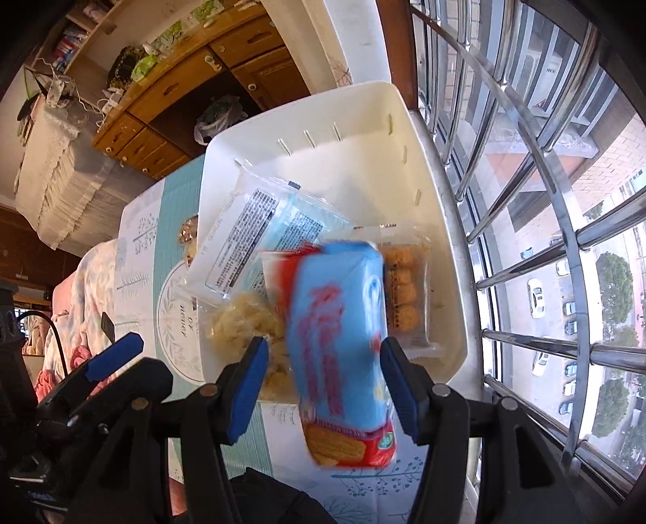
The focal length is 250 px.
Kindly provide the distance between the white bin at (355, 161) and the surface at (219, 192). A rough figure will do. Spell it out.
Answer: eighteen centimetres
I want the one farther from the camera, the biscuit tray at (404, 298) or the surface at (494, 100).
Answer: the surface at (494, 100)
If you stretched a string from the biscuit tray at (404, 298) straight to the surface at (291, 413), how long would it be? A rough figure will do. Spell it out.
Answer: twenty-one centimetres
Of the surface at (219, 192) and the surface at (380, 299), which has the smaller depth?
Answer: the surface at (380, 299)
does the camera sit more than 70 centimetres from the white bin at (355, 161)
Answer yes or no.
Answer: no
